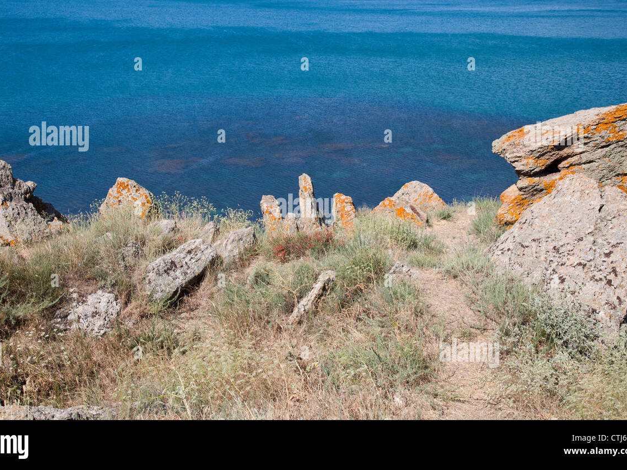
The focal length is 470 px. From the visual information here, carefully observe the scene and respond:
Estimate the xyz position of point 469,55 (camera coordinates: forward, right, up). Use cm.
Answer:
(5341, 1771, 2050)

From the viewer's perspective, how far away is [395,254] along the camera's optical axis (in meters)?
6.76

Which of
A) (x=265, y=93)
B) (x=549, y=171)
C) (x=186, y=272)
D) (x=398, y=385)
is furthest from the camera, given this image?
(x=265, y=93)

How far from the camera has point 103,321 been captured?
581 cm

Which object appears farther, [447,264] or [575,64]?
[575,64]

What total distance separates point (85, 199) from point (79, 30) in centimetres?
5054

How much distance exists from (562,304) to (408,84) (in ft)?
147

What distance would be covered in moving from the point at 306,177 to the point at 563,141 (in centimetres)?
541

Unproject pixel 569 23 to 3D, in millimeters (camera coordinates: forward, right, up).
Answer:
(68855, 37449, 31047)

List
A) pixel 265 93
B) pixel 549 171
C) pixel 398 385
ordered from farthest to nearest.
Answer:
pixel 265 93
pixel 549 171
pixel 398 385

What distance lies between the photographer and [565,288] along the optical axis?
4.77 metres

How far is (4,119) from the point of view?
37225mm

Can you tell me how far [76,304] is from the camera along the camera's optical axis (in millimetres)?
6071

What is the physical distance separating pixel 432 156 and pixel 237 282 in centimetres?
2667

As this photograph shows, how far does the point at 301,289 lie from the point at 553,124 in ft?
18.0

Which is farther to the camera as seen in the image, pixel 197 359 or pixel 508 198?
pixel 508 198

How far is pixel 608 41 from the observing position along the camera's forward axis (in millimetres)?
54608

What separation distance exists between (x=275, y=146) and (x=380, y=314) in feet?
94.2

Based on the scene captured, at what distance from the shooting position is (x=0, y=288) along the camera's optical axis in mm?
5845

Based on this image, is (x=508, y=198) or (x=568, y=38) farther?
(x=568, y=38)

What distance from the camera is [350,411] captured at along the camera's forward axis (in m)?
3.62

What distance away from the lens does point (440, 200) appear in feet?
37.2

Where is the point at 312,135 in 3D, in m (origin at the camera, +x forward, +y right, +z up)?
(34.85, -0.05, 7.48)
